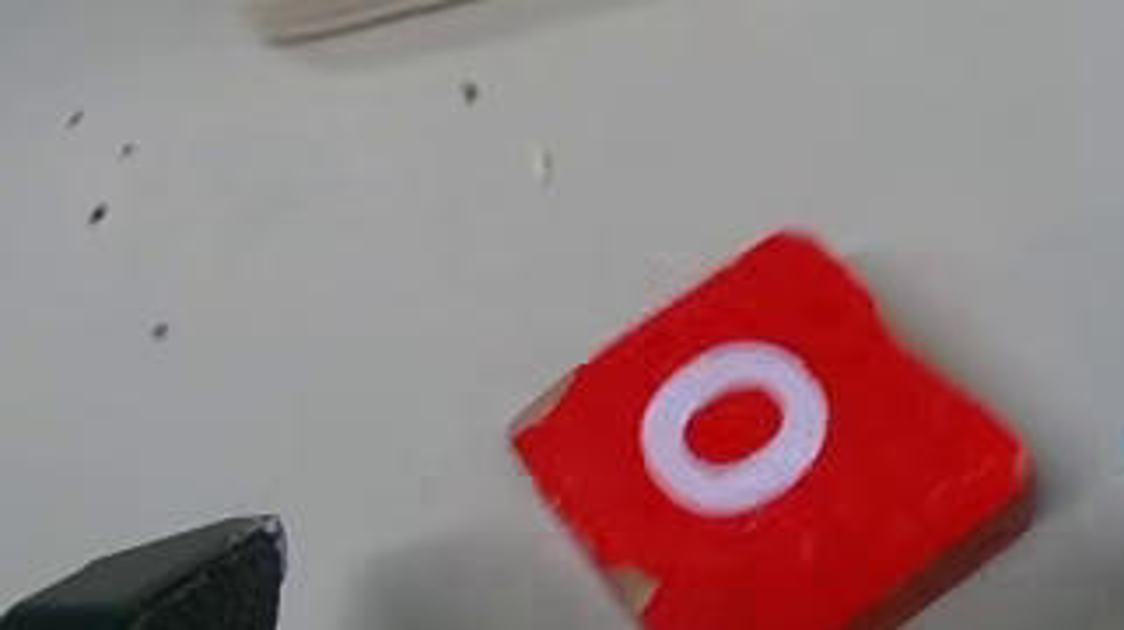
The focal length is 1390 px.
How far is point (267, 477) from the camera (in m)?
0.134
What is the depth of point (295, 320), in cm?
14.2
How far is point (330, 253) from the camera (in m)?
0.145
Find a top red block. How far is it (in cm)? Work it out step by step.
Pixel: (758, 463)
Edge pixels: (665, 314), (899, 624)
Size in pixels = √((899 − 665)² + (624 − 314)²) = 388 px
Physical size ≈ 3.3 cm
Distance from the camera = focal length × physical size / size in pixels = 1390 × 3.3 / 388 = 11.8 cm
